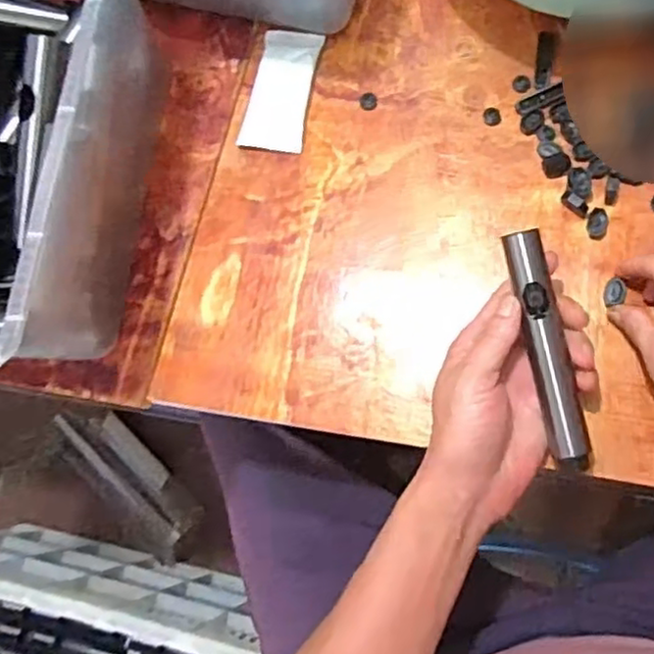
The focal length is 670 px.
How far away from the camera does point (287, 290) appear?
1.681ft

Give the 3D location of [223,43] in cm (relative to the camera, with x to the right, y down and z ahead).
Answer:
(-8.7, -24.2, 56.5)

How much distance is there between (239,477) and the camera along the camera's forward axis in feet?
2.223

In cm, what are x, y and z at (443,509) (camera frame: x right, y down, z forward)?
(7.1, 10.4, 41.3)

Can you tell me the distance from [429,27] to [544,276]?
0.823ft

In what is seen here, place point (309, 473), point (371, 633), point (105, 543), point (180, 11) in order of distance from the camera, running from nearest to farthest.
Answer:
point (371, 633), point (180, 11), point (309, 473), point (105, 543)

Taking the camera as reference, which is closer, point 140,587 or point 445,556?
point 445,556

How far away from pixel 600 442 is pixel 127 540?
903 mm

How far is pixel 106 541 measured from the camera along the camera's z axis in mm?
1185

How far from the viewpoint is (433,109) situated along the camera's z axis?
1.672 ft

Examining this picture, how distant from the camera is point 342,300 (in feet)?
1.633

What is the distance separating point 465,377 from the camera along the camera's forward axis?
0.403 metres

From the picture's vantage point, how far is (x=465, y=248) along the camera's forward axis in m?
0.486

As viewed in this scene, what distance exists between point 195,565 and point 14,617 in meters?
0.231

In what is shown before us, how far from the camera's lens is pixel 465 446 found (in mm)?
406

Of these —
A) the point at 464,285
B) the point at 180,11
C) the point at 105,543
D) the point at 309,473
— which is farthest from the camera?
the point at 105,543

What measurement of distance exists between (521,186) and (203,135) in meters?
0.257

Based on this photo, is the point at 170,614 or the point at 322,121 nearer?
the point at 322,121

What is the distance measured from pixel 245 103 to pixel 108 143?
11.7 centimetres

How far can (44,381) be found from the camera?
54.6cm

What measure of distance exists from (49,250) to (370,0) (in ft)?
1.038

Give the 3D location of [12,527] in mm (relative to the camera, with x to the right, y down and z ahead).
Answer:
(-472, 294, 1238)

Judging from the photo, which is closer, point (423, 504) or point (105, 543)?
point (423, 504)
